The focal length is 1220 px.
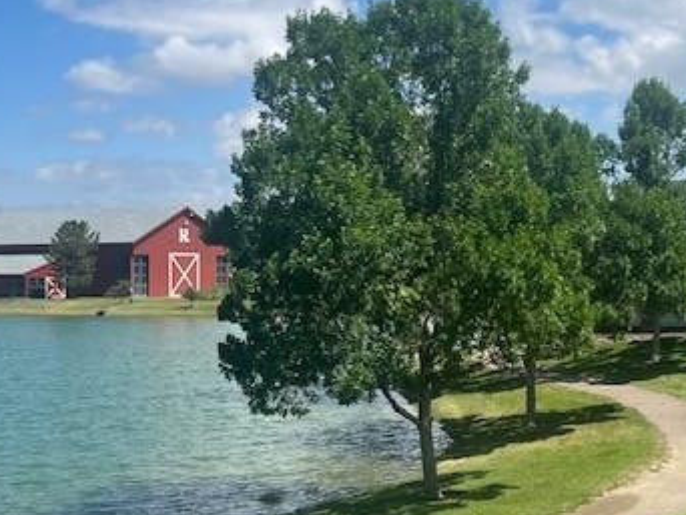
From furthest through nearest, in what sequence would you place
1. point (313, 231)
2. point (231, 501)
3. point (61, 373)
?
point (61, 373), point (231, 501), point (313, 231)

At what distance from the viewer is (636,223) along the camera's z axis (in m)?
37.3

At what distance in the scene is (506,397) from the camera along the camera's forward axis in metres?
39.6

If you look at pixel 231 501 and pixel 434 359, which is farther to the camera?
pixel 231 501

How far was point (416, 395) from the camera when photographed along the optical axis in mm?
22708

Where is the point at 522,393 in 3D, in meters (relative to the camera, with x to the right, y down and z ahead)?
(5.85, 4.45, 39.51)

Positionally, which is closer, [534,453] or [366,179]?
[366,179]

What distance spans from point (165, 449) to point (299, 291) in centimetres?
1319

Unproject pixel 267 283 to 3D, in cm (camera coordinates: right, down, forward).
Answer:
(-131, 46, 2171)

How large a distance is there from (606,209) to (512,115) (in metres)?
13.6

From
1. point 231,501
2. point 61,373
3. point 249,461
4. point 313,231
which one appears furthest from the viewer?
point 61,373

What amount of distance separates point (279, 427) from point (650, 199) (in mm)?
13528

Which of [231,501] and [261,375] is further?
[231,501]

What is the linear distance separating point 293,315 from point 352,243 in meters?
1.95

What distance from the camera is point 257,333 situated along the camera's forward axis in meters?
22.0

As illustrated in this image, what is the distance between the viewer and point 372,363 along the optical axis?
20.8 m

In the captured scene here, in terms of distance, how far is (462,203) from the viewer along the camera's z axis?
2256 cm

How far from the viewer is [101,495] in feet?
89.2

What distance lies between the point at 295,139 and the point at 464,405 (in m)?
19.4

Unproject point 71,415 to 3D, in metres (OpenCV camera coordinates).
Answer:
(-8.54, 5.00, 39.53)

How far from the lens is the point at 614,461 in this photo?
23400 mm

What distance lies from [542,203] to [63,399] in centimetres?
2532

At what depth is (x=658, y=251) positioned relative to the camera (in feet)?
122
